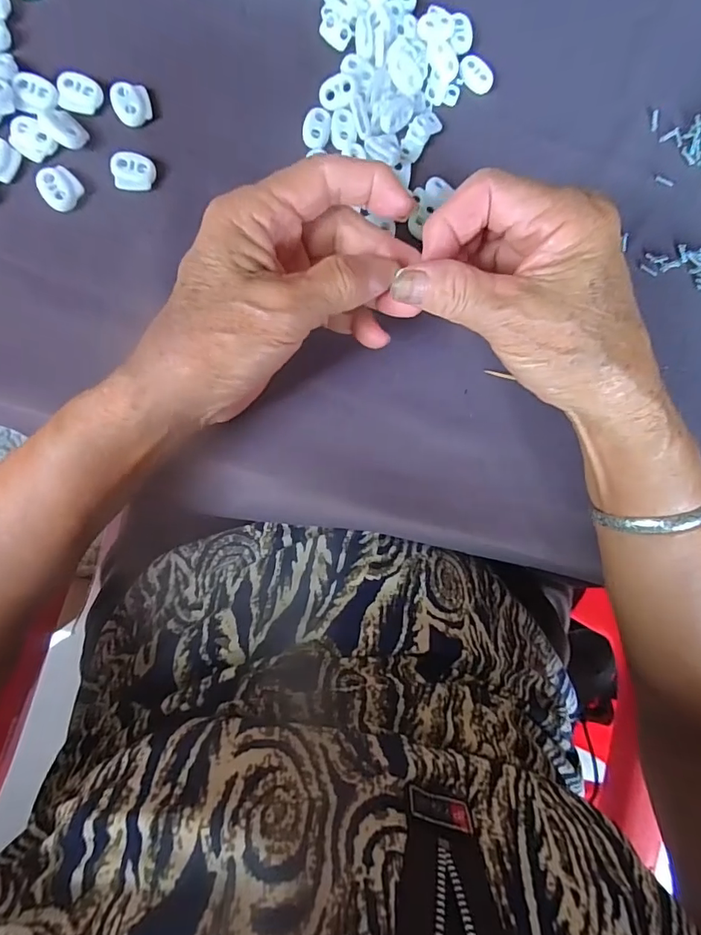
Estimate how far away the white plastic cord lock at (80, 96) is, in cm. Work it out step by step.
Edge pixels: (58, 93), (103, 93)
Physical span ≈ 2.4 cm
Span in pixels = 103 − 58 = 45 px
Focal length ≈ 470 px
Distance from the camera = focal length × physical span / span in pixels = 470 × 2.4 / 45 = 25.1 cm
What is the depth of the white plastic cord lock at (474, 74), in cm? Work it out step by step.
Edge pixels: (476, 55), (476, 94)
Physical span ≈ 2.3 cm
Span in pixels = 94 − 55 = 39 px
Distance from the camera = focal length × physical span / span in pixels = 470 × 2.3 / 39 = 27.7 cm
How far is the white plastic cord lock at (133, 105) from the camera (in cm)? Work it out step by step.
Edge pixels: (130, 83), (130, 128)
Physical span ≈ 2.4 cm
Span in pixels = 128 − 83 = 45 px
Distance from the camera = focal length × physical span / span in pixels = 470 × 2.4 / 45 = 25.1 cm
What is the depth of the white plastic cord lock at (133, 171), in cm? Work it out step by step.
Edge pixels: (110, 171), (156, 171)
Physical span ≈ 2.5 cm
Span in pixels = 156 − 110 = 46 px
Distance from the camera = focal length × physical span / span in pixels = 470 × 2.5 / 46 = 25.5 cm
